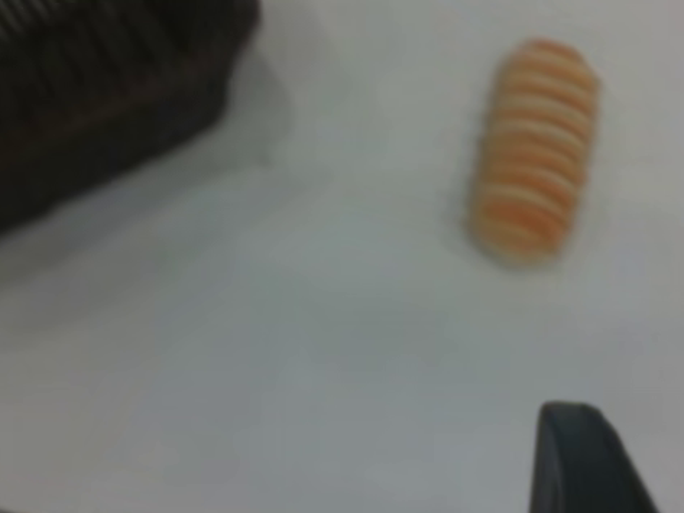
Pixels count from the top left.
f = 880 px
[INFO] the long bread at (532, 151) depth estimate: 48.6cm.
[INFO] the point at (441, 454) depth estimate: 45.4cm.
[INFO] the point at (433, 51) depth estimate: 58.8cm.
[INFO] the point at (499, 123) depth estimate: 50.3cm.
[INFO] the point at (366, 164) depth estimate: 54.9cm.
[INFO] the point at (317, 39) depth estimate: 60.4cm.
